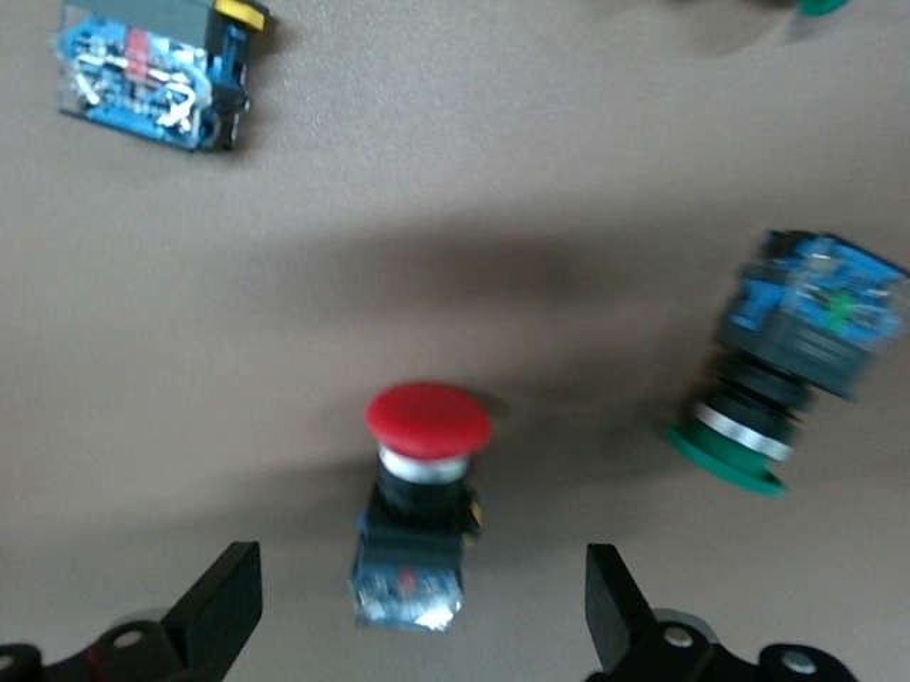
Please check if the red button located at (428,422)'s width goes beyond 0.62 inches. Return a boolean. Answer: True
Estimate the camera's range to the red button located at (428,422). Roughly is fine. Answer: Looks like 7 inches.
